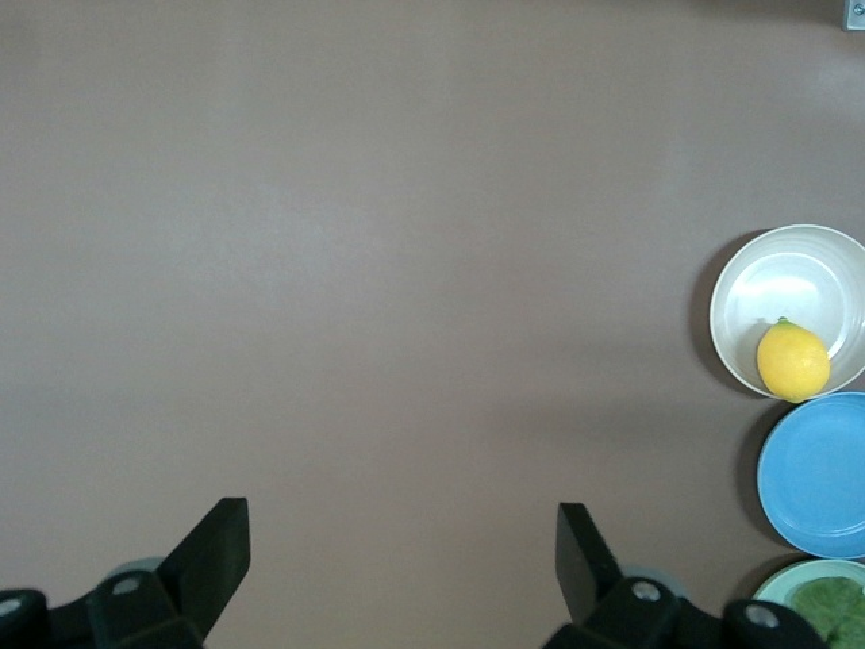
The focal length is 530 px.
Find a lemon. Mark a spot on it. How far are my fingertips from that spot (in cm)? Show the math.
Where the fingertips would meet: at (403, 528), depth ≈ 16.4 cm
Lemon: at (794, 361), depth ≈ 55.5 cm
Forward = object depth - fingertip depth = 55.5 - 16.4 = 39.1 cm
Right of the fingertips ≈ 39.2 cm
Down from the fingertips ≈ -2.9 cm
Total distance = √(forward² + right² + down²) = √(39.1² + 39.2² + (-2.9)²) = 55.4 cm
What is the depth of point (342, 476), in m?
0.634
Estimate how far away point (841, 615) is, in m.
0.624
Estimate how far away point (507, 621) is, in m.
0.643
